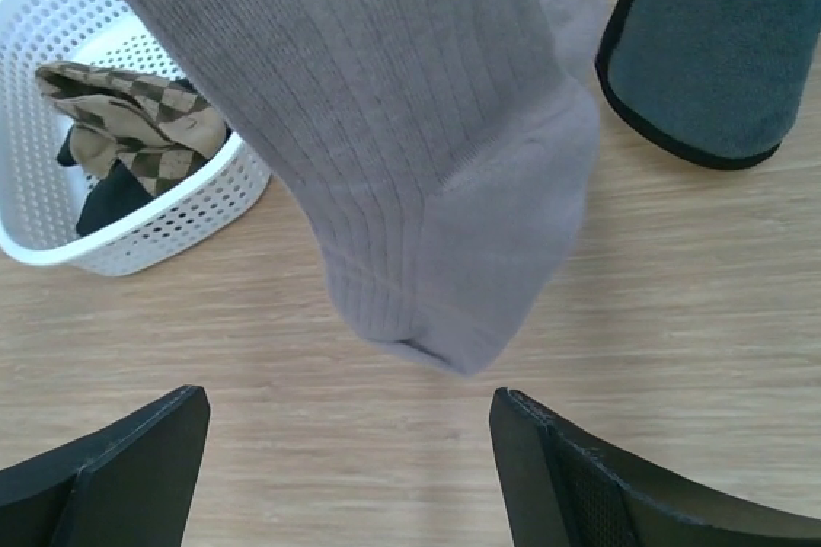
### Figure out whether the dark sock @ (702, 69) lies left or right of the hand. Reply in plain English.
Relative to the gripper, the dark sock @ (702, 69) is on the right.

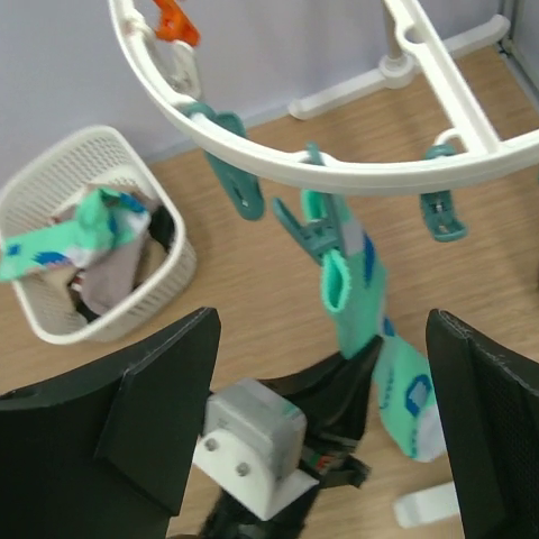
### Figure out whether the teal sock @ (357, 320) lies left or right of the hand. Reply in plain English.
Relative to the gripper, the teal sock @ (357, 320) is on the right.

